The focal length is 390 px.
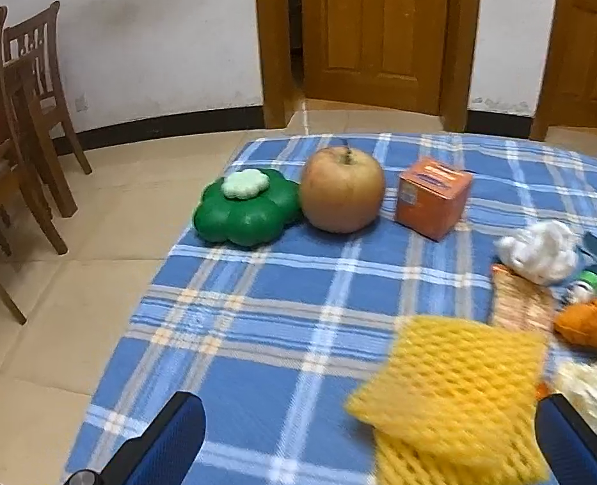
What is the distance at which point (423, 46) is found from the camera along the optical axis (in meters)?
1.76

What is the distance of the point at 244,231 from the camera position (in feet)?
0.99

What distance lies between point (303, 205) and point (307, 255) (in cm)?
3.8

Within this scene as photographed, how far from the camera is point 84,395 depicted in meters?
0.87

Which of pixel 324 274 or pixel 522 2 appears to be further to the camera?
pixel 522 2

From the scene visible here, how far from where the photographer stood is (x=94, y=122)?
6.708 ft

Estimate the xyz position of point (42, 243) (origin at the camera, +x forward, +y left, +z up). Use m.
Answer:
(1.421, 1.102, 0.027)

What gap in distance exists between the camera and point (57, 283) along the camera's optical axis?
121.9 centimetres

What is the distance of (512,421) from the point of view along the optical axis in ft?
0.45

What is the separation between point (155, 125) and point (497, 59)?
1.76 m

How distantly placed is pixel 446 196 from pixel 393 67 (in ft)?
6.25

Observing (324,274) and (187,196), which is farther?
(187,196)

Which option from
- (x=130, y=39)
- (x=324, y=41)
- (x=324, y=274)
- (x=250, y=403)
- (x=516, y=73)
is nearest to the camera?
(x=250, y=403)

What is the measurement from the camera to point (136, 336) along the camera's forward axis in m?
0.25

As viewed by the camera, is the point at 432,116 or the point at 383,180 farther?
the point at 432,116

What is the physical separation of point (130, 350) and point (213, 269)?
8.9 centimetres

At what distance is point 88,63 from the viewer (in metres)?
1.81

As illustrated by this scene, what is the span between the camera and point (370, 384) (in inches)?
6.84

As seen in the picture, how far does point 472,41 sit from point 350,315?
1741mm

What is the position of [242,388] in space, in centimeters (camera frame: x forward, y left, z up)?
(21.0, 3.4, -8.0)

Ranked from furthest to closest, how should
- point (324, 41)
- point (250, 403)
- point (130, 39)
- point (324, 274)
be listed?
point (324, 41)
point (130, 39)
point (324, 274)
point (250, 403)

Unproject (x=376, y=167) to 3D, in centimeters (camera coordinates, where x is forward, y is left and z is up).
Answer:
(29.3, -5.8, 5.7)

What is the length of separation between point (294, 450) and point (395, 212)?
0.20m
